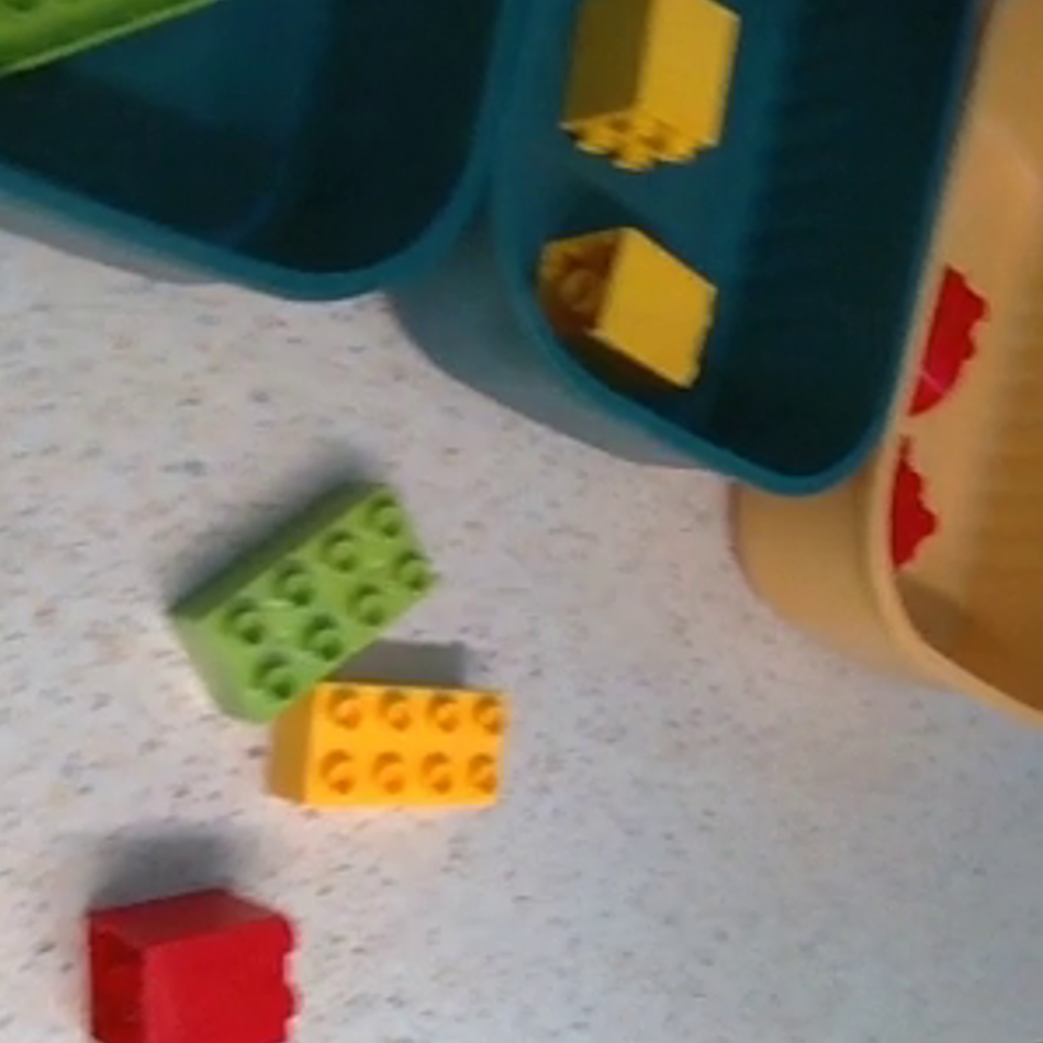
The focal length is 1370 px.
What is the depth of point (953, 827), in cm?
55.5
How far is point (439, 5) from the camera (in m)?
0.314
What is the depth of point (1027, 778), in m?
0.587
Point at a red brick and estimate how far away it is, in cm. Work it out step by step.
Location: (190, 985)
Edges: (87, 985), (293, 978)
Span in the image = √((293 - 87)² + (985 - 978)²) = 206 px
Real span ≈ 4.9 cm
Distance from the camera = focal length · real span / span in the image = 1370 · 4.9 / 206 = 32.6 cm
